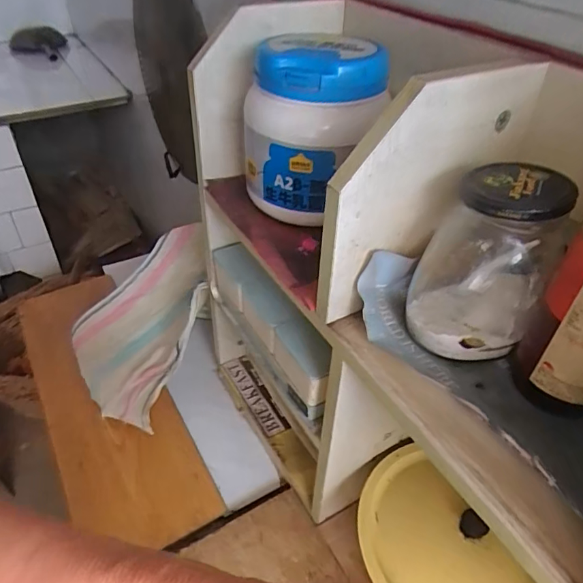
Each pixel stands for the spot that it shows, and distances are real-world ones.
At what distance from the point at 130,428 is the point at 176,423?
0.212 feet

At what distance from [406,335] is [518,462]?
5.02 inches

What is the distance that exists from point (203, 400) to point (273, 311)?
0.975 feet

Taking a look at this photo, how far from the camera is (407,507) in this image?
49.2 centimetres

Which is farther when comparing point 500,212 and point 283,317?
point 283,317

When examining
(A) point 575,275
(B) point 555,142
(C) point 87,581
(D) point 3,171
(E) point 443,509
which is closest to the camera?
(C) point 87,581

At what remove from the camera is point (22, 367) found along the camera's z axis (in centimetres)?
144.5

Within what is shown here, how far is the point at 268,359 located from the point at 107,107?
1.31 meters

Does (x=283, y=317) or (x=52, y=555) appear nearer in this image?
(x=52, y=555)

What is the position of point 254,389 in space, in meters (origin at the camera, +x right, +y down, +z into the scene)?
(-0.057, 0.150, 0.732)

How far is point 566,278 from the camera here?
297 mm

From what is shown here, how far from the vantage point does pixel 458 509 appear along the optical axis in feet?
1.56

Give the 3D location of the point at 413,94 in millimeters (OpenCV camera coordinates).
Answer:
(80, -129, 314)

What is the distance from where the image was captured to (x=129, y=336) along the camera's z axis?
2.487 ft

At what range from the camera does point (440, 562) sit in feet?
1.52

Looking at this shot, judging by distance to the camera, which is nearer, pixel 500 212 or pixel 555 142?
pixel 500 212

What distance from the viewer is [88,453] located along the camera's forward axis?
2.192ft

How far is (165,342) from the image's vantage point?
28.26 inches

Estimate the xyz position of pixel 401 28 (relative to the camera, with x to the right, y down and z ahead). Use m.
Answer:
(0.111, -0.265, 0.483)

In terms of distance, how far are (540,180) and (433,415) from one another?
0.567ft

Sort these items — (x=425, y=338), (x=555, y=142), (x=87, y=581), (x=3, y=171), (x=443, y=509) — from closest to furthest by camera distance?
1. (x=87, y=581)
2. (x=425, y=338)
3. (x=555, y=142)
4. (x=443, y=509)
5. (x=3, y=171)

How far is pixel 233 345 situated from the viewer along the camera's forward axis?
2.490ft

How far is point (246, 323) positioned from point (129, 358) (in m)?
0.25
